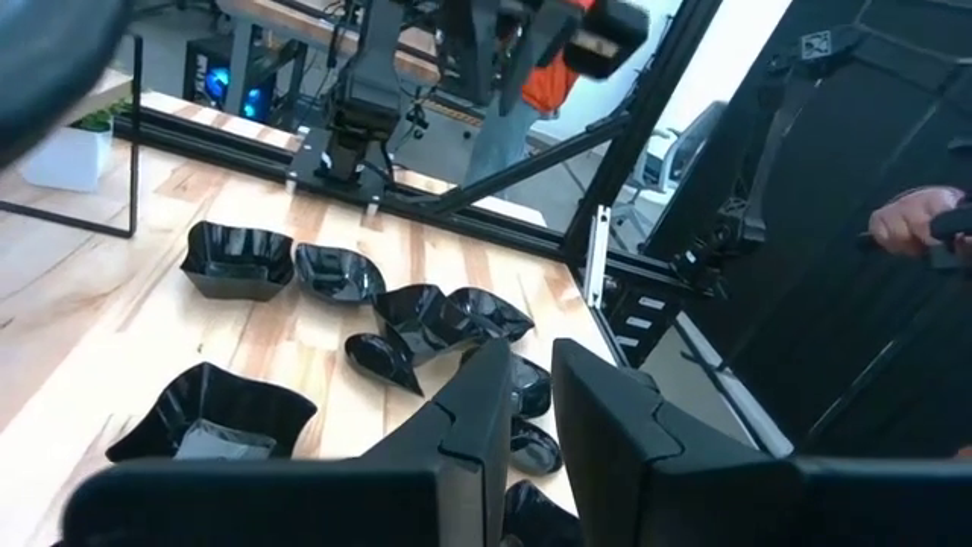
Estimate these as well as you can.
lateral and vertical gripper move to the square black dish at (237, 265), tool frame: 26 cm to the left; 9 cm down
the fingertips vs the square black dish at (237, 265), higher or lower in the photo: lower
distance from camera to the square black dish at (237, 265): 48 cm
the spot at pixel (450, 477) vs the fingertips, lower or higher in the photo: lower
